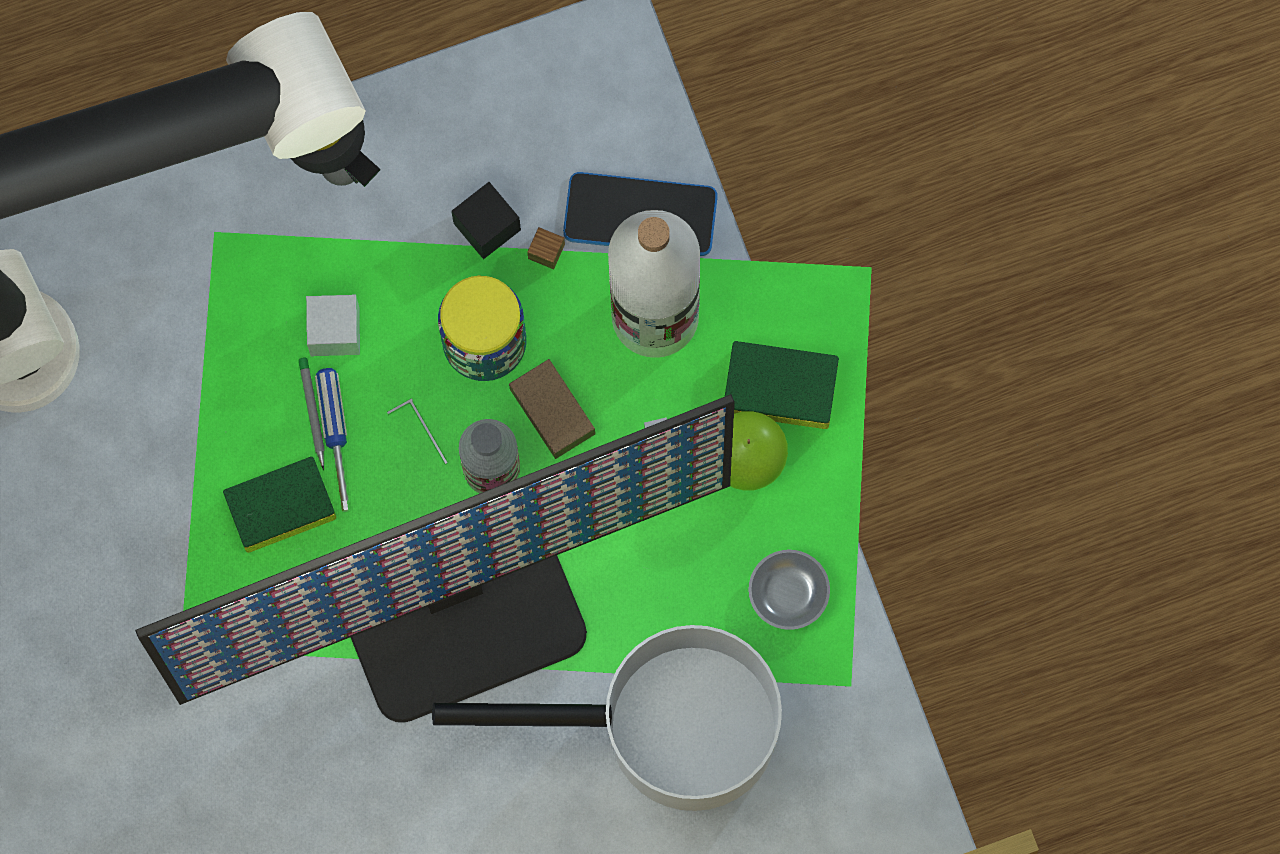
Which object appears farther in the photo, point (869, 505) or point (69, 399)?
point (869, 505)

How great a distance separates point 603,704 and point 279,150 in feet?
2.109

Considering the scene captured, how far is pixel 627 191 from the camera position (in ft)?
15.260

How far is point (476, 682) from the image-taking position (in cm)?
453.6

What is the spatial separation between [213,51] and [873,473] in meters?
0.950

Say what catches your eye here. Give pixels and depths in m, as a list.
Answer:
- bottle (654, 283): 4.377 m

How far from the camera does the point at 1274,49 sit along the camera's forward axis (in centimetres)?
555.8

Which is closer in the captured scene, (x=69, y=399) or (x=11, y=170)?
(x=11, y=170)

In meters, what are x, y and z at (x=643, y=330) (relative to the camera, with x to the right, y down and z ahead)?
(0.003, -0.095, 4.518)

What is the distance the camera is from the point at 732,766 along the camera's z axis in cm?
452.1

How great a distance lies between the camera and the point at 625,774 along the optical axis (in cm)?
450.9

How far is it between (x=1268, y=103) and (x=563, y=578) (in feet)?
4.582

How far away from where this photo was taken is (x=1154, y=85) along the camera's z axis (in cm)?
554.9

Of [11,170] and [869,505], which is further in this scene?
[869,505]

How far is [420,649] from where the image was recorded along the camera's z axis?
4.544 metres

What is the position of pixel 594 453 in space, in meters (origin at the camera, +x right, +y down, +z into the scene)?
(-0.041, 0.024, 4.131)

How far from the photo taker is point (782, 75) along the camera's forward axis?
18.226 ft

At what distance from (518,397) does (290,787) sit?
44.7 centimetres
